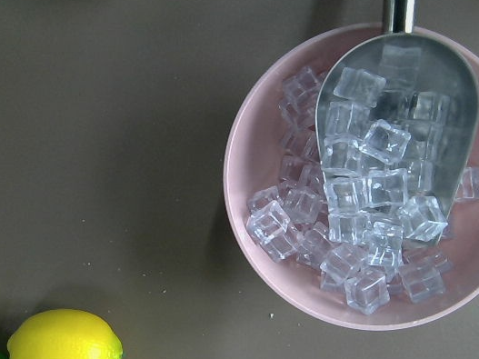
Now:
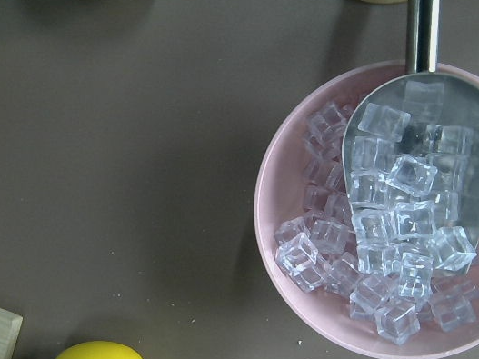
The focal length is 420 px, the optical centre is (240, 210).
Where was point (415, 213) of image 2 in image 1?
[388, 180]
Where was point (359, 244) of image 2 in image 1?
[331, 213]
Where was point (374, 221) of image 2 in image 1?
[345, 188]
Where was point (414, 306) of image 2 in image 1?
[383, 277]
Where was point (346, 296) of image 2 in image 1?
[317, 267]
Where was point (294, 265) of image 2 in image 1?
[265, 234]
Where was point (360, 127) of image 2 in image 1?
[335, 92]
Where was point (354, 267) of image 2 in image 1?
[326, 237]
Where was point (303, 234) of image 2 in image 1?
[274, 202]
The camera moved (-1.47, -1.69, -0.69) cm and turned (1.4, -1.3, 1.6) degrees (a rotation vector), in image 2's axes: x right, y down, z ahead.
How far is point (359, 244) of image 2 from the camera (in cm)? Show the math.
Same point in image 1: (331, 213)
Lens distortion: small
Corrected for the turn = (331, 213) rotated by (-1.4, 1.3, -1.6) degrees = (341, 221)
Disparity in y = 221 - 244 = -23 px
Pixels from centre = 221 - 210 = 11 px
Depth = (focal length * move down - pixels from centre * move ahead) / disparity = (420 * (-1.69) - 11 * (-0.69)) / (-23) = (-709.8 - (-7.59)) / (-23) = -702.21 / (-23) = 30.5 cm
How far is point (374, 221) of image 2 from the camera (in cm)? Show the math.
Same point in image 1: (345, 188)
Lens distortion: small
Corrected for the turn = (345, 188) rotated by (-1.4, 1.3, -1.6) degrees = (355, 195)
Disparity in y = 195 - 221 = -26 px
Pixels from centre = 195 - 210 = -15 px
Depth = (focal length * move down - pixels from centre * move ahead) / disparity = (420 * (-1.69) - (-15) * (-0.69)) / (-26) = (-709.8 - 10.35) / (-26) = -720.15 / (-26) = 27.7 cm
